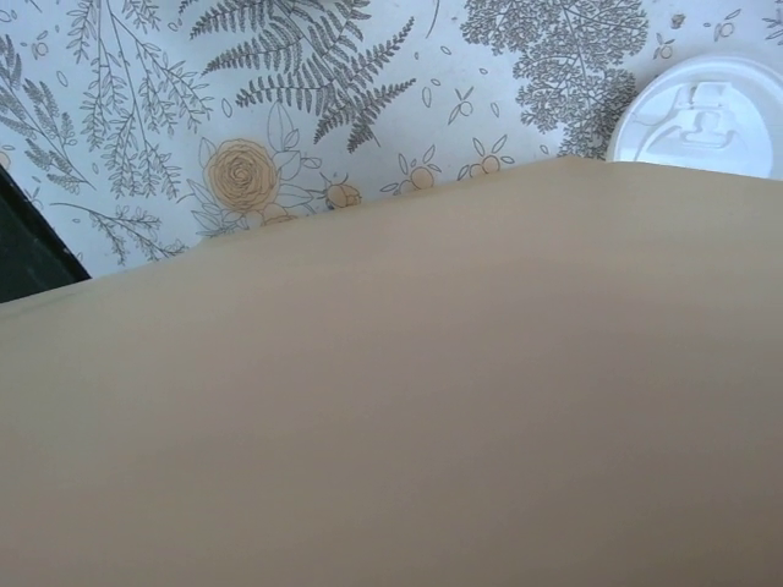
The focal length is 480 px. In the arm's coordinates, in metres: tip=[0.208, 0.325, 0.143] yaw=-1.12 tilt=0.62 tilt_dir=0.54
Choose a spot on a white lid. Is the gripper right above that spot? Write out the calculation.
White lid: at (711, 115)
Where the gripper would land: (404, 275)
Offset right in the picture ≈ 0.148 m
Offset up in the picture ≈ 0.084 m
Picture right, in the arm's axes = (cos(yaw), sin(yaw)) = (cos(-1.12), sin(-1.12)) = (0.436, -0.900)
Picture up, in the arm's axes = (-sin(yaw), cos(yaw)) = (0.900, 0.436)
Move = offset right * picture right + offset up * picture up = 0.148 * (0.436, -0.900) + 0.084 * (0.900, 0.436) = (0.140, -0.097) m
New position = tip + move = (0.208, 0.325) + (0.140, -0.097) = (0.348, 0.228) m
Distance to move = sqrt(0.140^2 + (-0.097)^2) = 0.170 m
Lined up (within 0.02 m)? 0.170 >= 0.02, so no
